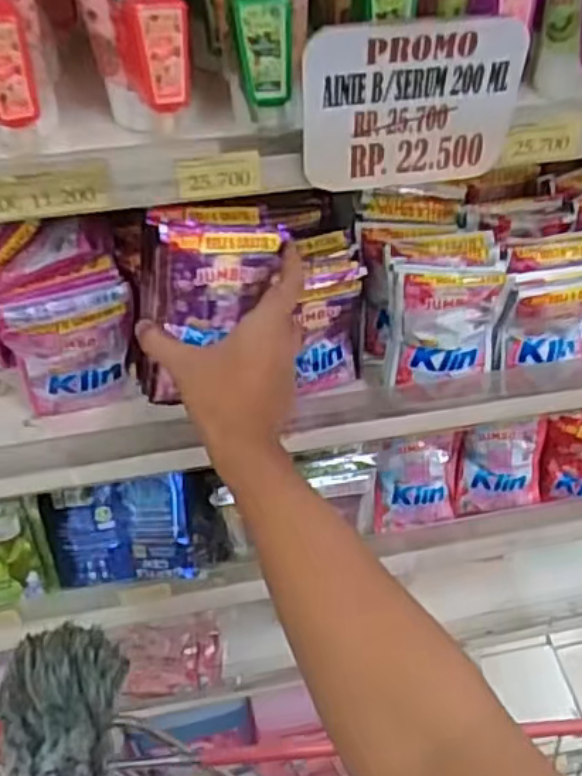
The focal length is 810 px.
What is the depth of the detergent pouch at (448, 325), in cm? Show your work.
Opposite edges: (446, 266), (446, 378)
Physical span ≈ 9.1 cm
Span in the image = 378 - 266 = 112 px
Distance = focal length * physical span / span in the image = 810 * 9.1 / 112 = 65.8 cm
